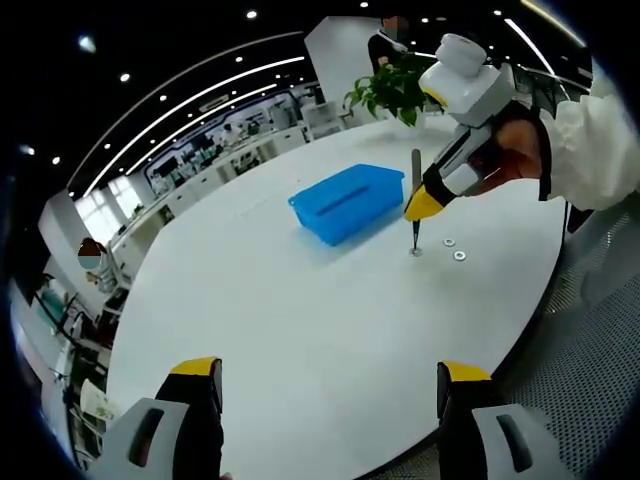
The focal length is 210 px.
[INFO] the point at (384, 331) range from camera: 7.4 in
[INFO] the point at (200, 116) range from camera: 140.0 in
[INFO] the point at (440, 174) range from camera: 6.3 in
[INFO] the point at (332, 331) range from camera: 8.1 in
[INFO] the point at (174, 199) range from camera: 77.3 in
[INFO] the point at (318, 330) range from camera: 8.3 in
